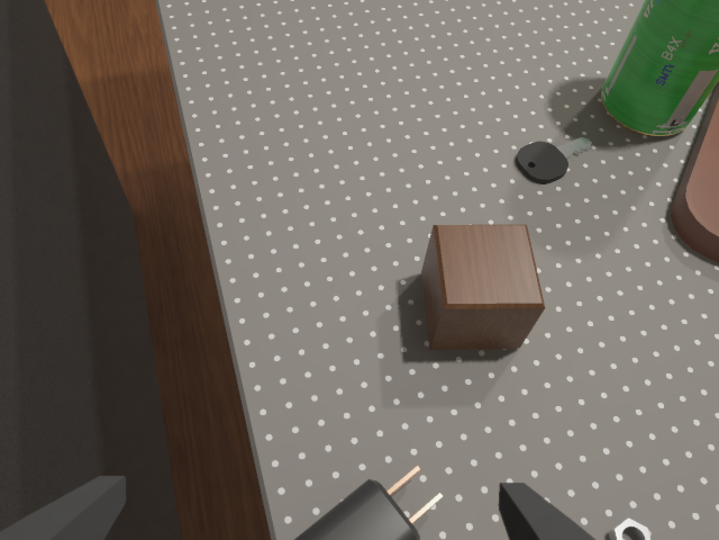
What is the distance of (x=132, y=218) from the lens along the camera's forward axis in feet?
4.54

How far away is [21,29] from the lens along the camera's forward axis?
0.78 metres

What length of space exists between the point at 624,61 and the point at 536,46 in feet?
0.23

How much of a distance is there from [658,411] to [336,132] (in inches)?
8.32

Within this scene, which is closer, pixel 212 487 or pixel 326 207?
pixel 326 207

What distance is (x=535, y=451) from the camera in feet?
0.85

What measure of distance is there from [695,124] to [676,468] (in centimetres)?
20.8

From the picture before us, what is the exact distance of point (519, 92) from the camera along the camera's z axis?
372mm

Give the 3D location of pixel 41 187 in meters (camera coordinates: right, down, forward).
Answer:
(-0.355, -0.092, 0.702)

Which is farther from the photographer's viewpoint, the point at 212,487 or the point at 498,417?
the point at 212,487

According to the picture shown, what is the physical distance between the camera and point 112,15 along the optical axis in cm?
178.2

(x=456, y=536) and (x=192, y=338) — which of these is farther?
(x=192, y=338)

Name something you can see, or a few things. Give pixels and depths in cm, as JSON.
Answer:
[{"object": "charger", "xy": [369, 515], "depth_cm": 22.3}, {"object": "can", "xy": [664, 66], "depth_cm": 31.8}, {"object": "cube", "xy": [480, 287], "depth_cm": 25.1}, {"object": "key", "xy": [548, 160], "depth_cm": 34.0}]

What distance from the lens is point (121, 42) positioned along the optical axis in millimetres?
1724

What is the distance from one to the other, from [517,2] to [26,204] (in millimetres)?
502

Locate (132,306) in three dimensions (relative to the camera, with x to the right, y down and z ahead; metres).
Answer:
(-0.405, 0.065, 1.119)

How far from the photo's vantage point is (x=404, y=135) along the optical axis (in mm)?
349

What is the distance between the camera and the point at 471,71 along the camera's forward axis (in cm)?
38.0
